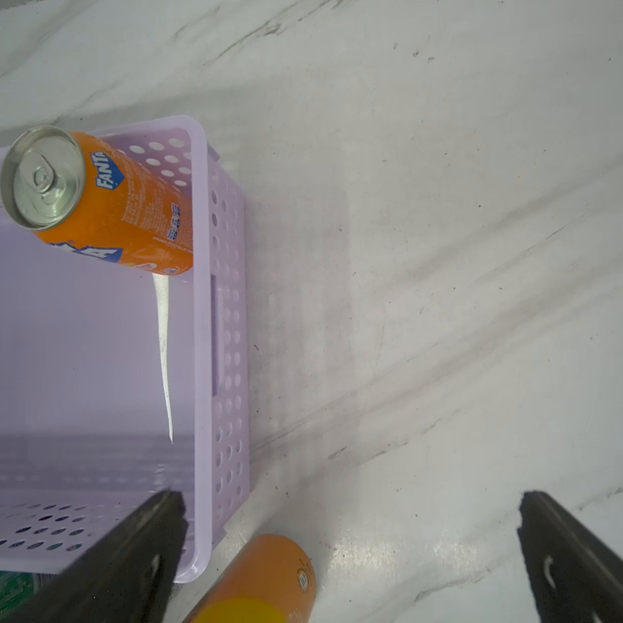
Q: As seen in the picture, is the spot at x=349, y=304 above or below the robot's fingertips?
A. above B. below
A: A. above
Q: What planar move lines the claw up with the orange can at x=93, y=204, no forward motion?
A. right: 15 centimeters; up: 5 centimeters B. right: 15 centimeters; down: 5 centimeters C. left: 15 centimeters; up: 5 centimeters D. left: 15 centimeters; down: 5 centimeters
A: C. left: 15 centimeters; up: 5 centimeters
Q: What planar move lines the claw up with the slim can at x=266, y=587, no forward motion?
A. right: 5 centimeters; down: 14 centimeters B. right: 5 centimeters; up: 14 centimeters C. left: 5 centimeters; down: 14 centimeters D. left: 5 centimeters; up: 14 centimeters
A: C. left: 5 centimeters; down: 14 centimeters
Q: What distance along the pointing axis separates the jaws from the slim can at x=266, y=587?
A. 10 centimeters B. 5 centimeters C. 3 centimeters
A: B. 5 centimeters
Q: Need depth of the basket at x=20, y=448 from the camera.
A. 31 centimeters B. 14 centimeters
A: A. 31 centimeters
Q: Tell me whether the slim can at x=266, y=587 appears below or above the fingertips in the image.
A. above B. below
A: B. below
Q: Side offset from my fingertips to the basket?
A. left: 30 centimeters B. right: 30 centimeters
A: A. left: 30 centimeters
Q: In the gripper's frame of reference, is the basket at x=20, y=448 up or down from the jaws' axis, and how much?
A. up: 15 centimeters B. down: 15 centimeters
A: B. down: 15 centimeters
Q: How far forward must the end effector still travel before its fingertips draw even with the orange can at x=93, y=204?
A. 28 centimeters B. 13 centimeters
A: B. 13 centimeters
